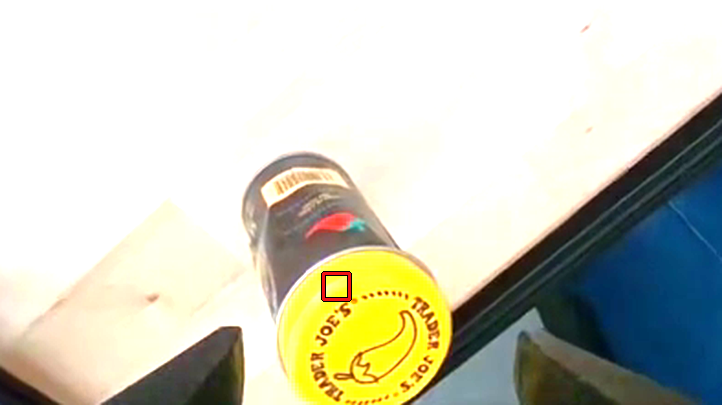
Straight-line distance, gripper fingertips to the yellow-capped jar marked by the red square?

4.8 cm

